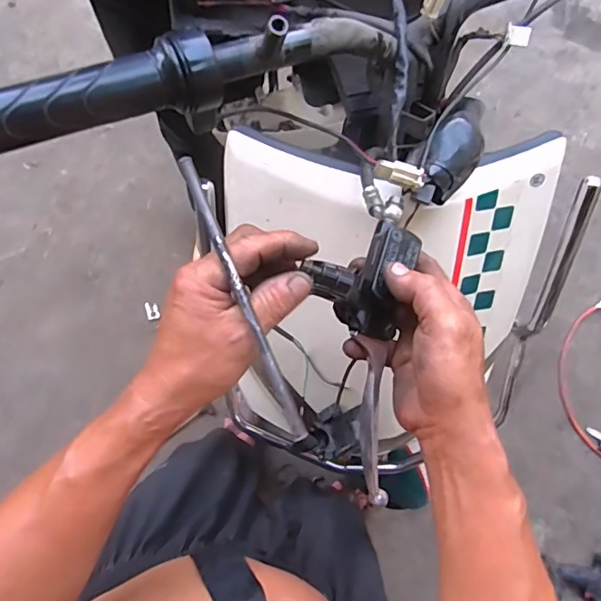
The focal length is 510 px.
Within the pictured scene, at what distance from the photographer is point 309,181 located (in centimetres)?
49.4

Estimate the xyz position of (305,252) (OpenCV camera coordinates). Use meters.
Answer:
(0.003, -0.031, 0.324)

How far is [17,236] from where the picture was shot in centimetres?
138.4

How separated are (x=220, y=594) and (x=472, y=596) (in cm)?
16.8

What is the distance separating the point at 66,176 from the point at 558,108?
1.414m

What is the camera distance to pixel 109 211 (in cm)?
140.5

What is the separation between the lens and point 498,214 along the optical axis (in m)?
0.498

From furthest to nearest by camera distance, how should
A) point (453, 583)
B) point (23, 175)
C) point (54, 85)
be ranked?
point (23, 175), point (453, 583), point (54, 85)

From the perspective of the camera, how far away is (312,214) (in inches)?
19.52

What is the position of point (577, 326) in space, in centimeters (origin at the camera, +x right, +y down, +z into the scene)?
(72.1, 6.7, 132.8)

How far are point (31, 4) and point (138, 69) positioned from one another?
1.596 metres

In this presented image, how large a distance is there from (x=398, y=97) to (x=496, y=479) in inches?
11.55

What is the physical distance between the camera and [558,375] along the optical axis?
131.9 cm

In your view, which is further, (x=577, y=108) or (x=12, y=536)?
(x=577, y=108)

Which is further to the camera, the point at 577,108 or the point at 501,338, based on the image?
the point at 577,108

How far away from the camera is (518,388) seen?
1291 mm

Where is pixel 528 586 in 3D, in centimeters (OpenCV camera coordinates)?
(12.9, 16.2, 28.9)

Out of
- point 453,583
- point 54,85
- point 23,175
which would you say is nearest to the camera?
point 54,85

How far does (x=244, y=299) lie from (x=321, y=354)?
0.302 meters

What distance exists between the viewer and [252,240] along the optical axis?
308 mm

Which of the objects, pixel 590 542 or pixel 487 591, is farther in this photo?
pixel 590 542

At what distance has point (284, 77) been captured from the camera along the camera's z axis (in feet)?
3.678

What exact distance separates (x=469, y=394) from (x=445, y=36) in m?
0.314
